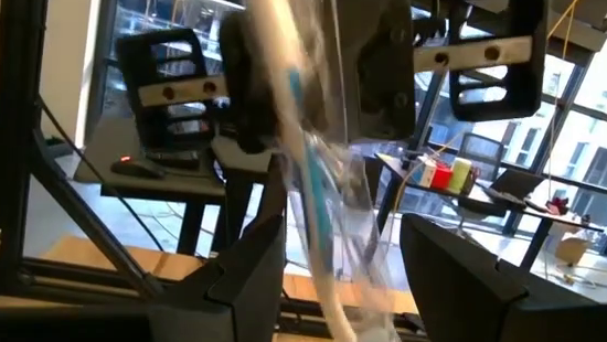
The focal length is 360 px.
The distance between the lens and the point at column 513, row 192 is 2569 mm.
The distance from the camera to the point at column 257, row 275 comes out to 72 mm.
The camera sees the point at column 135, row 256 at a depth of 707 mm.
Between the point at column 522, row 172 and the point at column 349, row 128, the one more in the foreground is the point at column 349, row 128.
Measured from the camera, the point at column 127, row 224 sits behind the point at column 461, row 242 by 2122 mm.
